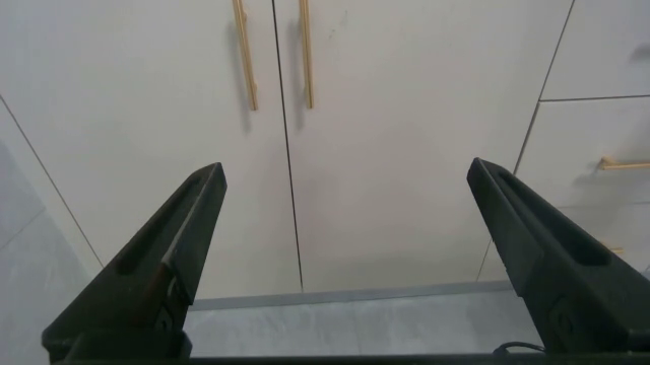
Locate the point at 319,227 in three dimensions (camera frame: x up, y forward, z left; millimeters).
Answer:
(-76, 635, 6)

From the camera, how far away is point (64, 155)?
0.51 m

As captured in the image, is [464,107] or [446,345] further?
[446,345]

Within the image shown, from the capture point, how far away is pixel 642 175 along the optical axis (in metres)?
0.63

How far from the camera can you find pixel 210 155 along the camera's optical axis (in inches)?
20.92

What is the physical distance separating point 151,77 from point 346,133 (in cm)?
29.0

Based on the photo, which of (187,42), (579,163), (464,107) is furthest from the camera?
(579,163)

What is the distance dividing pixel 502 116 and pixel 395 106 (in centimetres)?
18.0

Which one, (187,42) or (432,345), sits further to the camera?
(432,345)

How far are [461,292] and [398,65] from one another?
62.5cm

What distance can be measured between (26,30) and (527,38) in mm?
663

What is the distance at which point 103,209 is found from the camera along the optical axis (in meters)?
0.57

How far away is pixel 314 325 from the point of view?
78.6 centimetres

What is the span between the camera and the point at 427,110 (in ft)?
1.69

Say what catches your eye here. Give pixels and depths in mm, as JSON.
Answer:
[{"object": "double cupboard doors", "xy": [406, 153], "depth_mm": 556}]

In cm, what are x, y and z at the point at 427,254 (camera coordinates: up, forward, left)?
(-14.3, 70.1, -22.1)

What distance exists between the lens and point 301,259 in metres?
0.68

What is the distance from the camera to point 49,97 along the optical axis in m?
0.46
